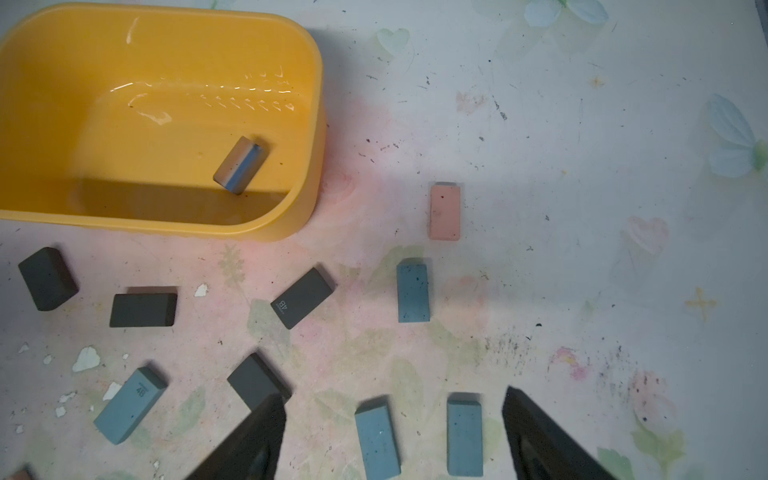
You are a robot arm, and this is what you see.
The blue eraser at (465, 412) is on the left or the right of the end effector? Right
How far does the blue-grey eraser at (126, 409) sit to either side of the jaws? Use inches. 7.8 in to the left
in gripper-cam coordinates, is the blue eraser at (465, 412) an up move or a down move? Down
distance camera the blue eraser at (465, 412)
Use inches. Approximately 8.0 in
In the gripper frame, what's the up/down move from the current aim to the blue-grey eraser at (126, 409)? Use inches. 4.1 in down
